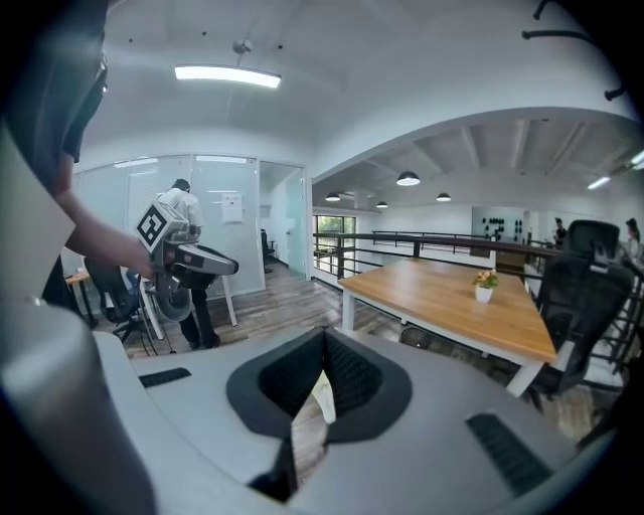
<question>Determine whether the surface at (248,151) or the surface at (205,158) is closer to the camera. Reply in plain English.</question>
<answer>The surface at (205,158), by the look of it.</answer>
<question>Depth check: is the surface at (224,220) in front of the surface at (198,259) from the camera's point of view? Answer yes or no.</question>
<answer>no</answer>
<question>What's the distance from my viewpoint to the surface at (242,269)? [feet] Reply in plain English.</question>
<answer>I'd say 8.0ft.</answer>
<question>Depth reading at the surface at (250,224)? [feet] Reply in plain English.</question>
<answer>Its depth is about 8.0ft.</answer>
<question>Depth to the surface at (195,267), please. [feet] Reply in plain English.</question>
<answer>I'd say 0.7ft.</answer>
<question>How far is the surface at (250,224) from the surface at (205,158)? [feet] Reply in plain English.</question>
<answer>Roughly 4.4ft.</answer>
